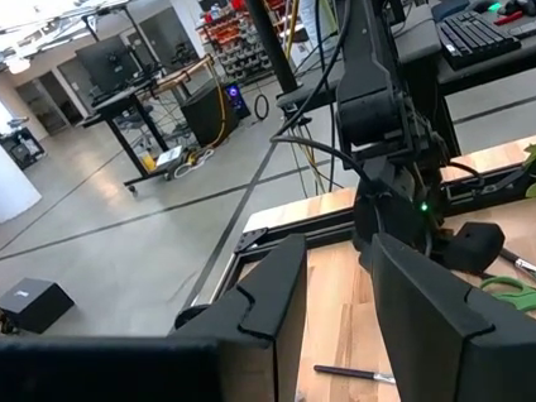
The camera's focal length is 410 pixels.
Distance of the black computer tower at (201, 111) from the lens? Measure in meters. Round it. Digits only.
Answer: 4.64
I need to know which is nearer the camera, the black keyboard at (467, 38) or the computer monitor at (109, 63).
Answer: black keyboard
